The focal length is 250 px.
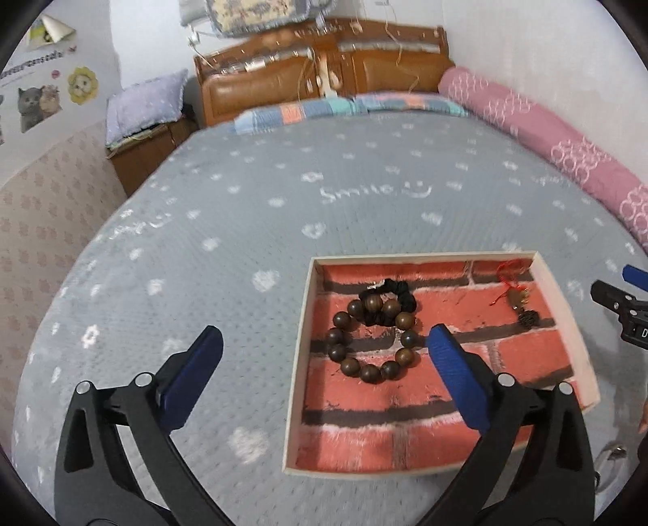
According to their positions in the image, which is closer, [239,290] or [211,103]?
[239,290]

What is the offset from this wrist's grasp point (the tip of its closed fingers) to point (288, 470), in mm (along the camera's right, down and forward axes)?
(-27, 130, 10)

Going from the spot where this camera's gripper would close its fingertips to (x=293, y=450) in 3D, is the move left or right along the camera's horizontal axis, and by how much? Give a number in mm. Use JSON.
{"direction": "left", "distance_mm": 24}

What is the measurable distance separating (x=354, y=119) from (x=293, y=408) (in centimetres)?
114.1

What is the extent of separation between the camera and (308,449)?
17.5 centimetres

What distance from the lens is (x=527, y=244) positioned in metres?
0.32

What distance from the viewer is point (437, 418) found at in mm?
180

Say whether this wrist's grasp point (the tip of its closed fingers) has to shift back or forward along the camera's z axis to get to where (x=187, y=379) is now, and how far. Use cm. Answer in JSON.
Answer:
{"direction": "back", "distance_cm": 5.9}

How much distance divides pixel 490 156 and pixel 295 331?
766mm

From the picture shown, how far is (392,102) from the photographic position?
1122 mm

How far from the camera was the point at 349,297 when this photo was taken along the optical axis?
29.8 cm

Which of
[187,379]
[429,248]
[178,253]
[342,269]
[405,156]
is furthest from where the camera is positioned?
[405,156]

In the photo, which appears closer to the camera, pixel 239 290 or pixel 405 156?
pixel 239 290

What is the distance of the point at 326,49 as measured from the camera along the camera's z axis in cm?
122.3

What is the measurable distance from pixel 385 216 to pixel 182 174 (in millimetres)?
726

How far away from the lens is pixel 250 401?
0.711ft

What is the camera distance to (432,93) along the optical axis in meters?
1.27

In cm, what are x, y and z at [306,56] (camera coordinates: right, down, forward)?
(-11.4, -130.5, 122.9)

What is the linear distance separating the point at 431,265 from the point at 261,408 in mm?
260

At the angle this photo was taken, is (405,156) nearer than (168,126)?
Yes

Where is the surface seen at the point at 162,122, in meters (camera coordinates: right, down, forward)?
(-1.011, -0.844, 1.153)

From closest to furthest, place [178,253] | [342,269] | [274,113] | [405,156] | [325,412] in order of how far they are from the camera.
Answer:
[325,412] < [342,269] < [178,253] < [405,156] < [274,113]

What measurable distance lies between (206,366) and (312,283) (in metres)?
0.21

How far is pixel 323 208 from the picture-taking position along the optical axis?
1.512ft

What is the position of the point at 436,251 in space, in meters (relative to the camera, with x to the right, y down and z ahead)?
(0.165, -0.010, 0.342)

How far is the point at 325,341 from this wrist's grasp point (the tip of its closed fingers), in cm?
14.0

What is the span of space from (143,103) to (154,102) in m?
0.10
